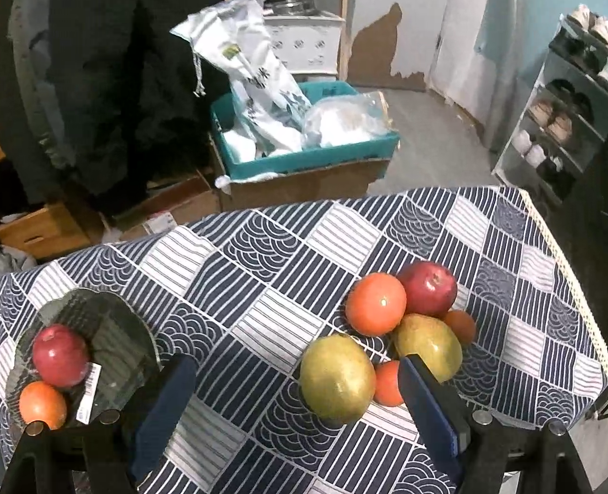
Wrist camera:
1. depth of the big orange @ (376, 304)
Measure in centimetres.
26.8 cm.
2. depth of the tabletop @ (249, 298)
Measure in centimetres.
30.5 cm.
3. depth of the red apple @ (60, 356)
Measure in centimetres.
20.8 cm.
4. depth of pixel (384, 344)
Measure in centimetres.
30.1 cm.
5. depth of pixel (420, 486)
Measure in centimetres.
18.9 cm.
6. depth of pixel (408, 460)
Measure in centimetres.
21.3 cm.
